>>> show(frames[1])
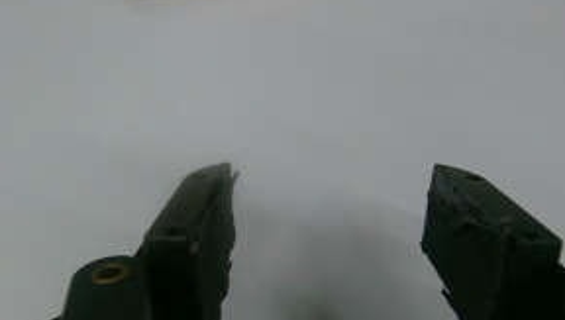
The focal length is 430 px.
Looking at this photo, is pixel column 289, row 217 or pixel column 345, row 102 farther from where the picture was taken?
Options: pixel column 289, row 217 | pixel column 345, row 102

pixel column 345, row 102

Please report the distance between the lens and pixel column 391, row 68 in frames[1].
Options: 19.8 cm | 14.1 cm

19.8 cm

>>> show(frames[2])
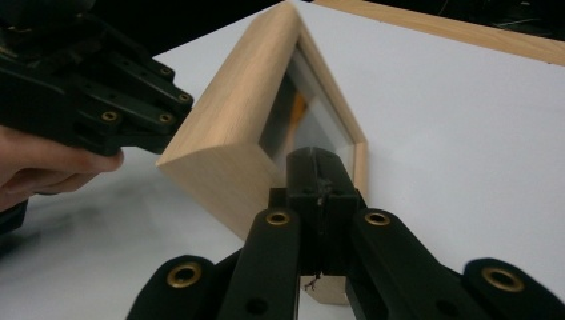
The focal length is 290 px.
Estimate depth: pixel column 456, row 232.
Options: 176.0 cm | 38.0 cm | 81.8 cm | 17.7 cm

17.7 cm

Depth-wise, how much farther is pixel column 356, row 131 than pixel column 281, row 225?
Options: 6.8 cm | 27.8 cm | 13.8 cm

13.8 cm

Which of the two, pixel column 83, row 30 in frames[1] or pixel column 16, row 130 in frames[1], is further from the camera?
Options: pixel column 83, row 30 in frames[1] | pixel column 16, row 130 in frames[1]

pixel column 83, row 30 in frames[1]

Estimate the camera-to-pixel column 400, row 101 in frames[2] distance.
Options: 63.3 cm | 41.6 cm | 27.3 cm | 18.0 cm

27.3 cm

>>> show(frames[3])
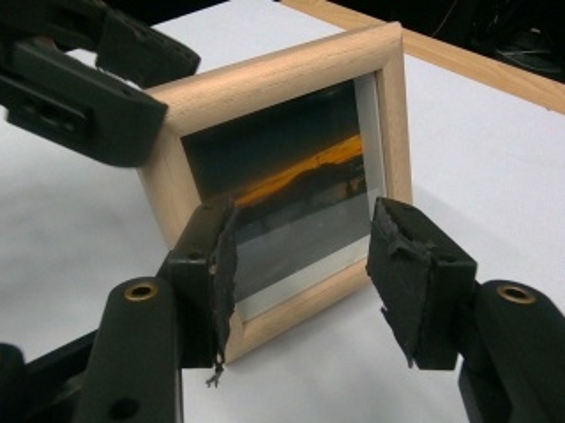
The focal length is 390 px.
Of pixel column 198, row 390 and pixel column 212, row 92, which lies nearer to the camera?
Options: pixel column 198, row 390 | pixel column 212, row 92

pixel column 212, row 92

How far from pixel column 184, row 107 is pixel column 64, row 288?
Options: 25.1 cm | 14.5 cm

14.5 cm

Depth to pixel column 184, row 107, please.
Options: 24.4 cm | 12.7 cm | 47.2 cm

12.7 cm

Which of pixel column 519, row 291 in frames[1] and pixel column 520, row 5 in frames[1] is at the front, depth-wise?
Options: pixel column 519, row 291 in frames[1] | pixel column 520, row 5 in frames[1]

pixel column 519, row 291 in frames[1]

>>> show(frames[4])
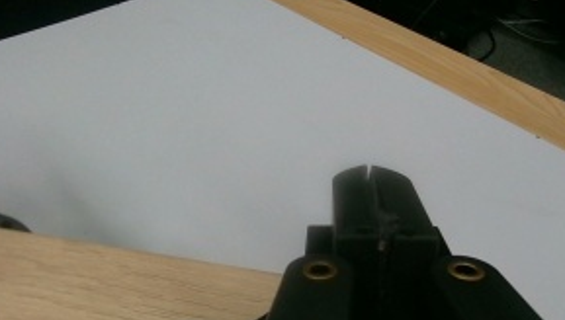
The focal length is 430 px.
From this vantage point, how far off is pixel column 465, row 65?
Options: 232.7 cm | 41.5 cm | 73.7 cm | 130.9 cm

41.5 cm

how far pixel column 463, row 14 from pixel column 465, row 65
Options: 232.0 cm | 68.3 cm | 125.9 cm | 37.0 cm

125.9 cm

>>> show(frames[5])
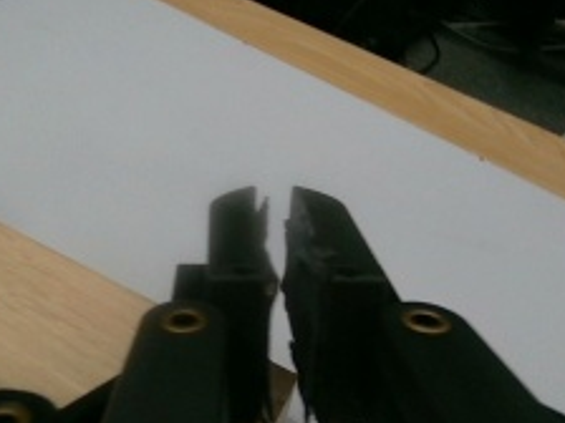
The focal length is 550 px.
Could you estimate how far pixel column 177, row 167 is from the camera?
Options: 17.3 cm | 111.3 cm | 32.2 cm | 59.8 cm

32.2 cm

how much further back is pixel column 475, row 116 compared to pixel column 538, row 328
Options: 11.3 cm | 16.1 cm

16.1 cm

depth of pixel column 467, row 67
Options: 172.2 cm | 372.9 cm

172.2 cm

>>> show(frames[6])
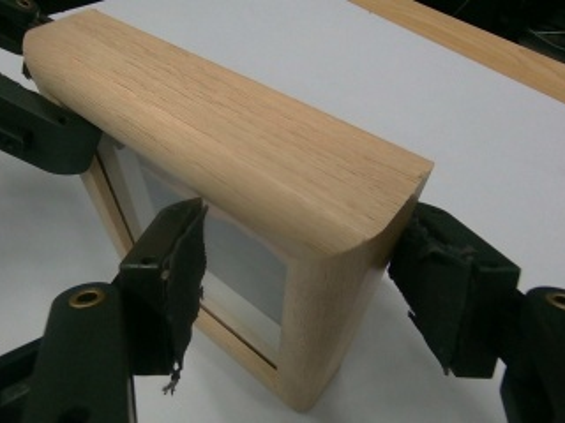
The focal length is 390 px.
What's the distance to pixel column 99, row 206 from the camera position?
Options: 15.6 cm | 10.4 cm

15.6 cm

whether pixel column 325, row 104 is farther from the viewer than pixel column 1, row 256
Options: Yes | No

Yes

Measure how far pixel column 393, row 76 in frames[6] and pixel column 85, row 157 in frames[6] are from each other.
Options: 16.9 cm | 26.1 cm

26.1 cm

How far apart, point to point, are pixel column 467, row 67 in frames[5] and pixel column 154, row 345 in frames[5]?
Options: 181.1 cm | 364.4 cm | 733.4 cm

181.1 cm

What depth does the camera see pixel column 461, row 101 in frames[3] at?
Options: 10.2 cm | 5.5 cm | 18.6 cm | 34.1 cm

34.1 cm

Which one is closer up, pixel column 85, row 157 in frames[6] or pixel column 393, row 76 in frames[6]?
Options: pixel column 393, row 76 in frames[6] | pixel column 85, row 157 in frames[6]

pixel column 85, row 157 in frames[6]

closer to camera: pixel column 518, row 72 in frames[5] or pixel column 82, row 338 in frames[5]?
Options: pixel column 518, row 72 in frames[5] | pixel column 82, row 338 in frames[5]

pixel column 82, row 338 in frames[5]

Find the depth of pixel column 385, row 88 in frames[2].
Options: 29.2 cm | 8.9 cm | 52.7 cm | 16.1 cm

29.2 cm

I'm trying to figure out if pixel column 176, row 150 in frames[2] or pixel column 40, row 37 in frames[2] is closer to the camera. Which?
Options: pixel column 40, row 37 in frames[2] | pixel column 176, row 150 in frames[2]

pixel column 176, row 150 in frames[2]

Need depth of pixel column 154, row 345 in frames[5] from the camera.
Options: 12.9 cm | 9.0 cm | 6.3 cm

6.3 cm

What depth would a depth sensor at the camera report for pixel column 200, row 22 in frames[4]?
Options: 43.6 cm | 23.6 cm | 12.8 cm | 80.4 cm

43.6 cm

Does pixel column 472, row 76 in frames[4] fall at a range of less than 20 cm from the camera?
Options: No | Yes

No

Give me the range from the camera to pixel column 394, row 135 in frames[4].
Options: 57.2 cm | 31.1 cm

31.1 cm

